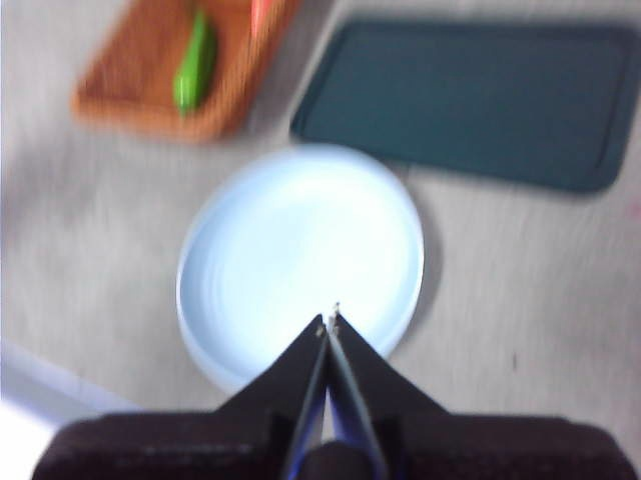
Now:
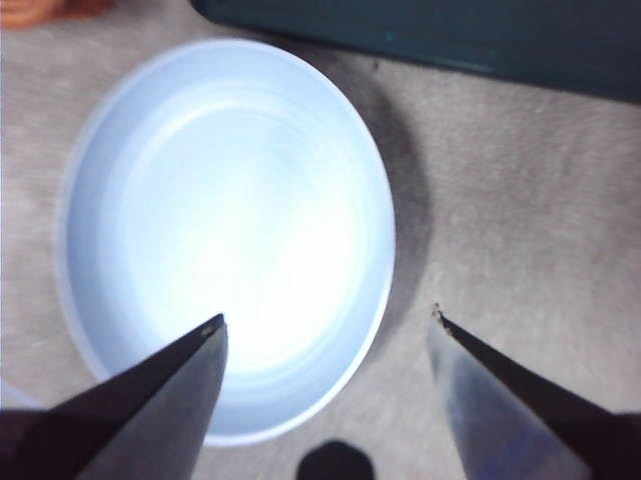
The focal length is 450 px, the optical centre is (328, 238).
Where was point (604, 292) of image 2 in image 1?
[552, 295]
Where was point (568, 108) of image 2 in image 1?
[522, 194]
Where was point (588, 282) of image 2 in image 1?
[542, 290]
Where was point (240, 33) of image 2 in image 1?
[322, 150]
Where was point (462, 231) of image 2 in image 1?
[463, 262]
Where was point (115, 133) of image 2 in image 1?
[233, 199]
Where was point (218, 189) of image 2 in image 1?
[298, 239]
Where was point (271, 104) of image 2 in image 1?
[340, 188]
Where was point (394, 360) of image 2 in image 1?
[418, 347]
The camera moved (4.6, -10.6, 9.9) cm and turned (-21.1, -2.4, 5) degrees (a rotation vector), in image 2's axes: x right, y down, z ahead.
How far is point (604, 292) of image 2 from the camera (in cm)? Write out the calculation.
Same point in image 1: (552, 295)
Lens distortion: small
Corrected for the turn = (552, 295) rotated by (21.1, 2.4, -5) degrees = (580, 104)
Disparity in y = 104 - 292 = -188 px
Pixels from centre = 104 - 238 = -134 px
Depth = (focal length · move down - pixels from centre · move ahead) / disparity = (450 · (-10.6) - (-134) · 9.9) / (-188) = (-4770 - (-1326.6)) / (-188) = -3443.4 / (-188) = 18.3 cm
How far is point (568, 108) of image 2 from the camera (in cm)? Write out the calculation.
Same point in image 1: (522, 194)
Lens distortion: small
Corrected for the turn = (522, 194) rotated by (21.1, 2.4, -5) degrees = (557, -12)
Disparity in y = -12 - 108 = -120 px
Pixels from centre = -12 - 238 = -250 px
Depth = (focal length · move down - pixels from centre · move ahead) / disparity = (450 · (-10.6) - (-250) · 9.9) / (-120) = (-4770 - (-2475)) / (-120) = -2295 / (-120) = 19.1 cm
